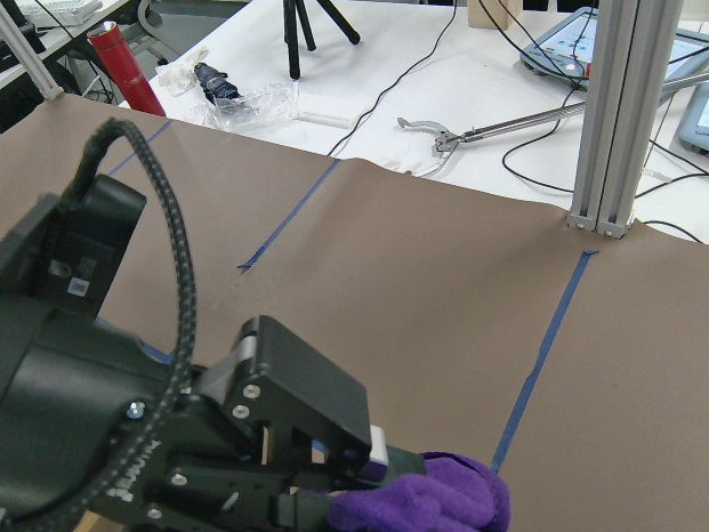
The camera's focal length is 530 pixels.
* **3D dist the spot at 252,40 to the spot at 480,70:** 646 mm
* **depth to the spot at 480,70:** 1091 mm
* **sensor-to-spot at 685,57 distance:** 927 mm
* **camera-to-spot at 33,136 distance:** 1118 mm
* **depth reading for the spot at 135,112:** 1087 mm
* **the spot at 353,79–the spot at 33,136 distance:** 694 mm
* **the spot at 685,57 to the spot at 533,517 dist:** 866 mm
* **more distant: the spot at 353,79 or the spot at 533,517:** the spot at 353,79
